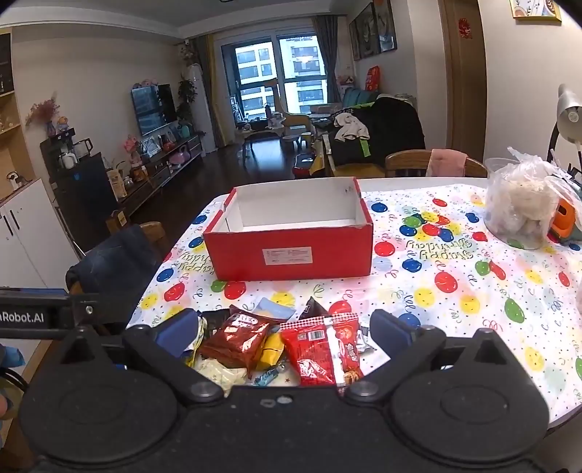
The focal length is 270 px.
**Depth of the Oreo bag from the viewer in mm?**
~321 mm

**Estimate the red box's real width, not how big it looks in the image. Use mm.**
~276 mm

**farther from camera: the red box or the red packet?**
the red box

